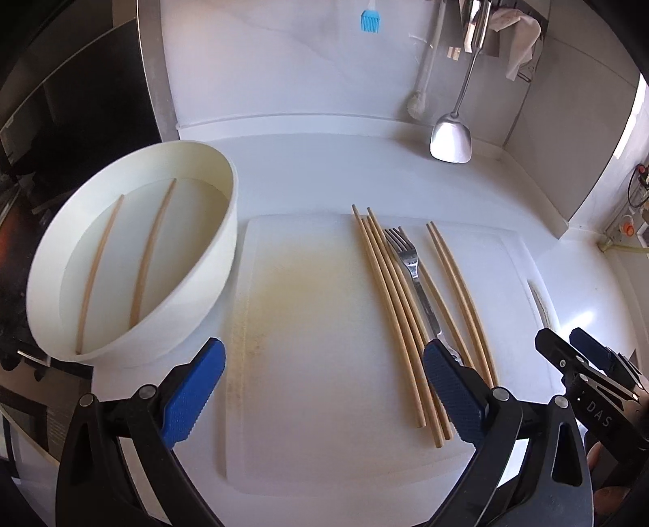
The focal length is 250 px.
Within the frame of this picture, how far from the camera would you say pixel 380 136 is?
1.419 ft

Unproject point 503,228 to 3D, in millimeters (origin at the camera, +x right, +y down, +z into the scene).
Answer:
(280, -66, 313)

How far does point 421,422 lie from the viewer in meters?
0.16

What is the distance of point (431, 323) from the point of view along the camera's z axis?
207 millimetres

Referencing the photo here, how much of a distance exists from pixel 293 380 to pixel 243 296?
3.36 inches

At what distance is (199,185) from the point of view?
10.86 inches

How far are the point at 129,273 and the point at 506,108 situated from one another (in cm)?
74.4

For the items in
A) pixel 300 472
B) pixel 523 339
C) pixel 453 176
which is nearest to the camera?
pixel 300 472

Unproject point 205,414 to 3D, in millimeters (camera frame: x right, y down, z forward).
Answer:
(-95, 114, 157)

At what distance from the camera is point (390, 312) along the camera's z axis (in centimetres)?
21.1

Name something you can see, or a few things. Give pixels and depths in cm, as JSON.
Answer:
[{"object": "steel spatula", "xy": [450, 138], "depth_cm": 36.3}, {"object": "white cutting board", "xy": [316, 324], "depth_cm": 20.4}, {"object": "metal fork", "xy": [409, 267], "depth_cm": 23.3}, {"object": "white bowl", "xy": [211, 251], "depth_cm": 15.7}]

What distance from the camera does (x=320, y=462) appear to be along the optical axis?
14.2cm

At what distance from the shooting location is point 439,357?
9.3 cm

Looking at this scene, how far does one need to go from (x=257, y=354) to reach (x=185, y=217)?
0.17 m

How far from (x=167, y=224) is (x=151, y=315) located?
15.6 cm

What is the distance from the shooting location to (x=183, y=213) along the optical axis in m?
0.25

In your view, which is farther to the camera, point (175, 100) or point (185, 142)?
point (175, 100)

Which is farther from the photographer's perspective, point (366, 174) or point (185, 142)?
point (366, 174)
